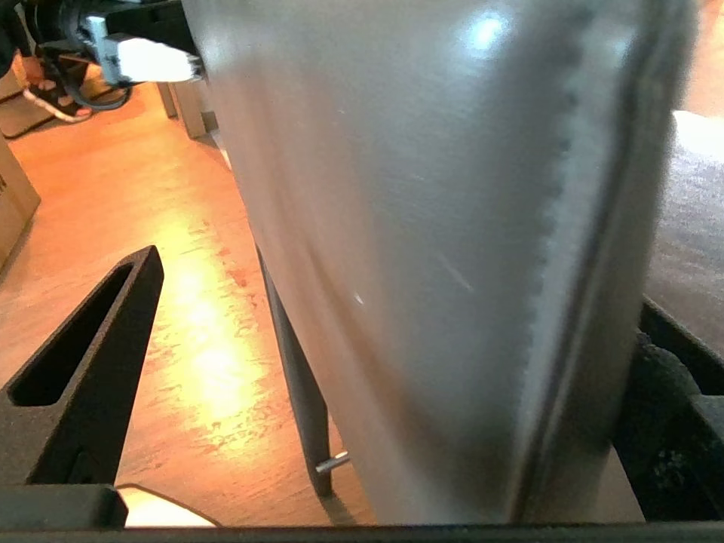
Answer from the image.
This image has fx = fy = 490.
(1) nearer the camera? pixel <100, 259> or pixel <84, 176>
Solution: Pixel <100, 259>
(2) Looking at this photo, is pixel <101, 167> farther from the camera than pixel <204, 210>? (Y/N)
Solution: Y
(3) Estimate the distance between the camera and pixel <68, 288>. I need it in m. No need to be exact.
Solution: 1.2 metres
(4) How far away does pixel <84, 238> sit from the point where this was shot? I need it in m. No need to be exact.
Solution: 1.4 metres
(5) So how far away from us is pixel <241, 298> in this picture? I need it in m. No need to be exact.
Solution: 1.2 metres
(6) I'm wondering how far pixel <204, 210> is from pixel <68, 288>. I need it in m. No need to be exact.
Solution: 0.4 metres
